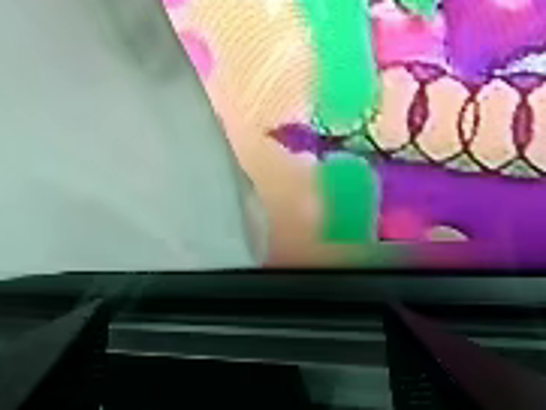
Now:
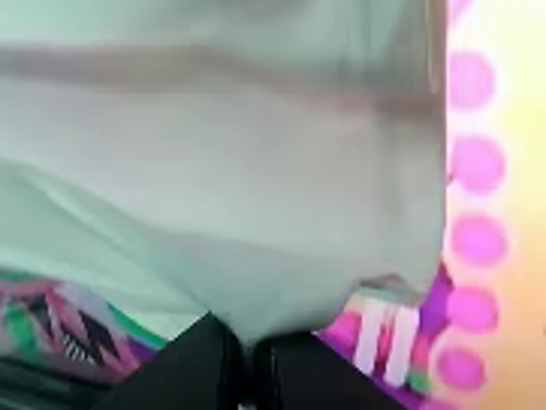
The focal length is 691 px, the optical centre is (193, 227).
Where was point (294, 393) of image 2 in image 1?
on the gripper
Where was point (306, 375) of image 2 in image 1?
on the gripper
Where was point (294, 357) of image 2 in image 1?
on the gripper
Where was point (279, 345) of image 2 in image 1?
on the gripper
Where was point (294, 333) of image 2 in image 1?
on the gripper
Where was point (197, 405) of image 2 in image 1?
on the gripper
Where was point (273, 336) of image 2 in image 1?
on the gripper
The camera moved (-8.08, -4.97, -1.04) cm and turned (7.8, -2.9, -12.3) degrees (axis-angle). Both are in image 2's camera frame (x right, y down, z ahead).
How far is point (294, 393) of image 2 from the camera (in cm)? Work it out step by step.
Match in image 1: it moves with the camera, so can't triangulate
Depth by eye ≈ 11.8 cm
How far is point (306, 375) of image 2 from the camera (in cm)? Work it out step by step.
Match in image 1: it moves with the camera, so can't triangulate
Depth by eye ≈ 12.1 cm
